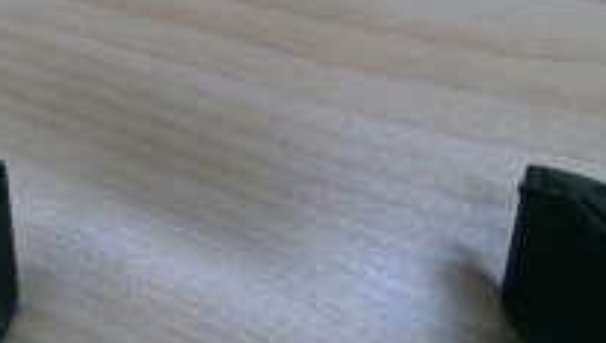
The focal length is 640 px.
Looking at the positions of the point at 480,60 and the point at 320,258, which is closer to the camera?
the point at 320,258

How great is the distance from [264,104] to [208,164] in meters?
0.016

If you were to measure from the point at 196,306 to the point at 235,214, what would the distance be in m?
0.017

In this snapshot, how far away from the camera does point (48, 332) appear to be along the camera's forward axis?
9.5 cm

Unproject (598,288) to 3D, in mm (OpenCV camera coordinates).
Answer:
(33, 13, 78)

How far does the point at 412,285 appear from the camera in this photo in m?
0.108

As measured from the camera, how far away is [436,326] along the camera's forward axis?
10.5 cm

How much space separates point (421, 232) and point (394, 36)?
0.042 metres

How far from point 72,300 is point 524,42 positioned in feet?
0.327

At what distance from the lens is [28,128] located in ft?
0.364

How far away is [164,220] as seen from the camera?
0.107 metres

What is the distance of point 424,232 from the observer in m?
0.112

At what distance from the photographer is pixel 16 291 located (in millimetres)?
96

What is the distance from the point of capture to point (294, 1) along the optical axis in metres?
0.133

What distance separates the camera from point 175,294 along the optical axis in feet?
0.331

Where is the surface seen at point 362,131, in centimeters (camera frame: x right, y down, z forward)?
(1.0, -0.7, 12.0)

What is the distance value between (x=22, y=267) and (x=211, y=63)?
0.052m

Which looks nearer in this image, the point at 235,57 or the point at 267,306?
the point at 267,306

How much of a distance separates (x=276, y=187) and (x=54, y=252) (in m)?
0.039

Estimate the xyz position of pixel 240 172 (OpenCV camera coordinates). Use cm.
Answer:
(-1.1, 0.0, 11.3)

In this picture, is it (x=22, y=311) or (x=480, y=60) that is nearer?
(x=22, y=311)
